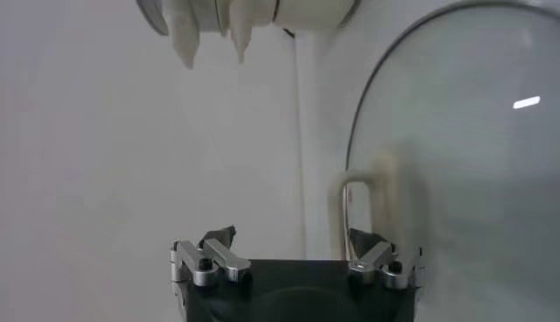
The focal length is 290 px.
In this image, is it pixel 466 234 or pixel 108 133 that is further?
pixel 108 133

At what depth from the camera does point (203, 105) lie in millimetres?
606

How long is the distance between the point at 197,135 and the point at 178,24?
1.142 ft

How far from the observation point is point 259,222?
60.5cm

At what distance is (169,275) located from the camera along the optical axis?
0.576 m

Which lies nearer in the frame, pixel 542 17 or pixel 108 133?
pixel 542 17

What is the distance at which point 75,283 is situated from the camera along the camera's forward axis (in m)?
0.553

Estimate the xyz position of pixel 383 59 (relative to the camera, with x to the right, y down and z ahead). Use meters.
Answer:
(0.093, -0.093, 0.259)

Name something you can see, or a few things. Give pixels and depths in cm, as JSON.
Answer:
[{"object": "cover", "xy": [472, 157], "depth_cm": 16.8}]

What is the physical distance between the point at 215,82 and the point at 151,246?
0.361 m

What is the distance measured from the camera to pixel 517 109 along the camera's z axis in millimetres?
140

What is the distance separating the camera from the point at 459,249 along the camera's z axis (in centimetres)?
18.1

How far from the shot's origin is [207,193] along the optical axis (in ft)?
1.955

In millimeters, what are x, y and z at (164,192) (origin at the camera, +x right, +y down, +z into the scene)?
(-239, 61, 585)

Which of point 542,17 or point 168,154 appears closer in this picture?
point 542,17

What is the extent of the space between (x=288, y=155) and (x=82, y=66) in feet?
1.498

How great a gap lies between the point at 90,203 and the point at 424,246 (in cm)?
59.7

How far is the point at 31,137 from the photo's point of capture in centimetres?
55.7
